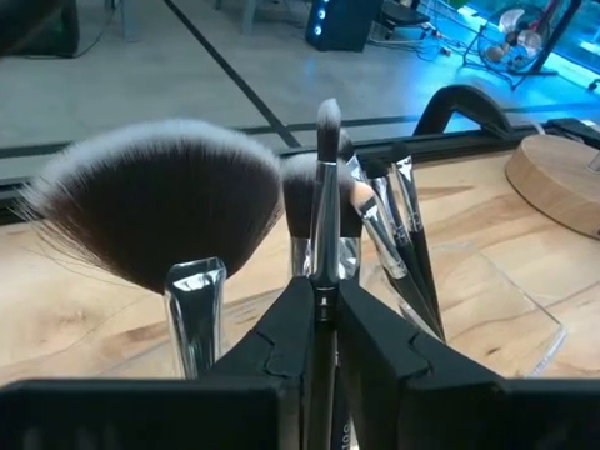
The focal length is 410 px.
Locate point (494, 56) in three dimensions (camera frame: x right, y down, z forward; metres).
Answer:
(1.680, -1.454, 3.542)

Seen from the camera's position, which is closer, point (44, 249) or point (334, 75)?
point (44, 249)

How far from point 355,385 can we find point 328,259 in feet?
0.107

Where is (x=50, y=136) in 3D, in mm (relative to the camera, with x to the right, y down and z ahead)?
(-1028, -363, 1634)

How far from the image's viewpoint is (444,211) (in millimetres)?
352

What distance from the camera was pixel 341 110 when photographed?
2.460 meters

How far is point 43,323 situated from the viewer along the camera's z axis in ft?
0.641

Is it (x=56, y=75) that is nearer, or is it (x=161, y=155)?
(x=161, y=155)

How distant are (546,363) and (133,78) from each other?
92.85 inches

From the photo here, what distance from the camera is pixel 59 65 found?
2081 mm

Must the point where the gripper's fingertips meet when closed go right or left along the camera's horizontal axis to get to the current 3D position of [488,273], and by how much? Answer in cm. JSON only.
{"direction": "right", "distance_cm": 13.3}

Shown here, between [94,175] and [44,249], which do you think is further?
[44,249]

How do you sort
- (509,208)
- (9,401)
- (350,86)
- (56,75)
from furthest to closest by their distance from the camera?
(350,86) > (56,75) > (509,208) > (9,401)

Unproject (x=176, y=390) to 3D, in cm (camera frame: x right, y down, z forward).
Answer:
(-1.1, 1.4, 3.5)

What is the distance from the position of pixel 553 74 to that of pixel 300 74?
237.6 centimetres

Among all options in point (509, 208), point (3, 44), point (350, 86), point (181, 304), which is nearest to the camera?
point (3, 44)

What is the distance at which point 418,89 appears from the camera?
3042mm

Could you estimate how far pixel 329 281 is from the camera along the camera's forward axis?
0.103 metres

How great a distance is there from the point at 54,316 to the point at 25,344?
0.018m

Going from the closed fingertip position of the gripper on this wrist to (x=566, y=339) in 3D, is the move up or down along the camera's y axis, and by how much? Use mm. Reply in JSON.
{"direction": "down", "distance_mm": 56}

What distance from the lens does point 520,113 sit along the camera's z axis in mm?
3026

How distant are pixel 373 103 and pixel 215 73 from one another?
1.015 m

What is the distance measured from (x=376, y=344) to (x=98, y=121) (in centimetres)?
201.5

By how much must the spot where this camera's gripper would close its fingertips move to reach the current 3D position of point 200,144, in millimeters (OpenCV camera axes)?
(-42, -49, 33)

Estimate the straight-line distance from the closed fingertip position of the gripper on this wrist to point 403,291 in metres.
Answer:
0.065

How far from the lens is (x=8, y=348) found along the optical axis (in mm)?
183

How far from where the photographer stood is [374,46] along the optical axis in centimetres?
355.6
